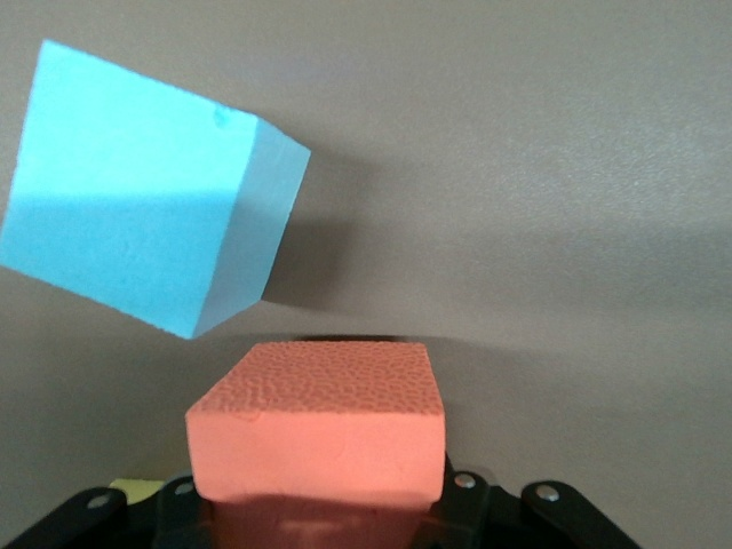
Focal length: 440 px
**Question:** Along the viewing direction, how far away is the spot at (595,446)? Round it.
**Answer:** 0.17 m.

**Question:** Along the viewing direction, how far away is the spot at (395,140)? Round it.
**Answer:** 0.16 m.

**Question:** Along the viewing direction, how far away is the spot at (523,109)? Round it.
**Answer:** 0.16 m.

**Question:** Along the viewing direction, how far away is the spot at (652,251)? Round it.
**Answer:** 0.16 m.

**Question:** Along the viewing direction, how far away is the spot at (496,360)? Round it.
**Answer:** 0.17 m.

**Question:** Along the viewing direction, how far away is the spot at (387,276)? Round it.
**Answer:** 0.17 m.

